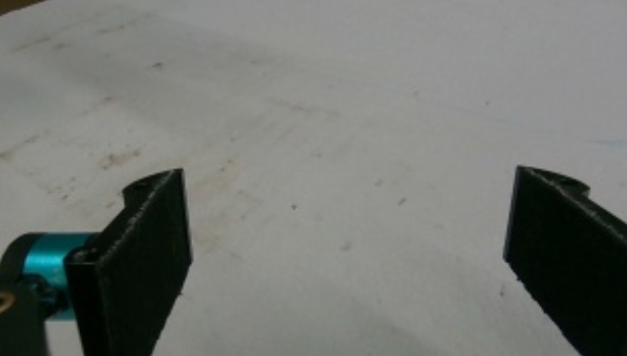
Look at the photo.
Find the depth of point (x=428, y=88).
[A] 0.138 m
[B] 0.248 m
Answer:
[B]
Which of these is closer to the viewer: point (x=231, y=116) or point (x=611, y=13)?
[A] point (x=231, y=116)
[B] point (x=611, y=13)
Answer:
[A]
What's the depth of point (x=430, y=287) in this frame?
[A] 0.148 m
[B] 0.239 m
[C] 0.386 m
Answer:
[A]
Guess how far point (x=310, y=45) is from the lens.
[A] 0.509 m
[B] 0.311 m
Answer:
[B]
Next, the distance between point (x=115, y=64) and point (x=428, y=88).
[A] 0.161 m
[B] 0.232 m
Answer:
[B]
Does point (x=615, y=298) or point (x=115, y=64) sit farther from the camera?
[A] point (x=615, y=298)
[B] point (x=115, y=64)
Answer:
[B]
